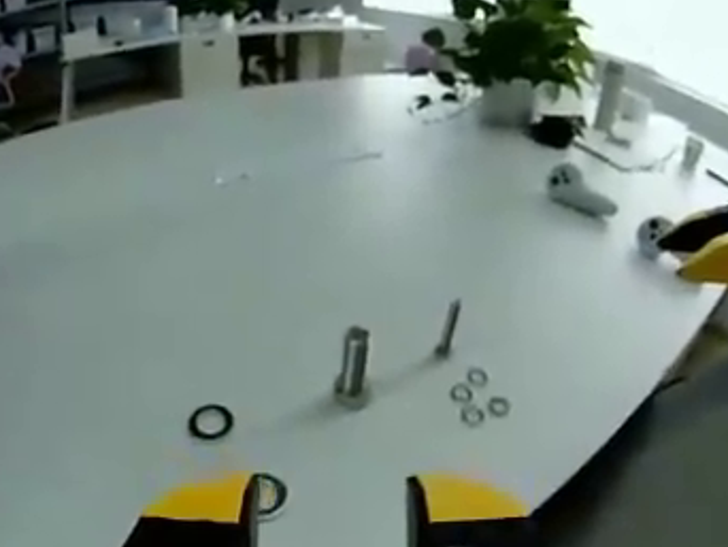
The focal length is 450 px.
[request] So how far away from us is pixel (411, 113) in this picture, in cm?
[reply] roughly 102.1 cm
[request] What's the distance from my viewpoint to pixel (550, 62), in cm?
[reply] roughly 91.9 cm
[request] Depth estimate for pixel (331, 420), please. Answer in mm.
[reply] roughly 332 mm
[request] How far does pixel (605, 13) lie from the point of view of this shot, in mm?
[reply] roughly 2174 mm
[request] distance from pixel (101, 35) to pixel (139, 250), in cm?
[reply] roughly 524.0 cm
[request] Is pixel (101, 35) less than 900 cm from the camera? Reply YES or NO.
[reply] YES
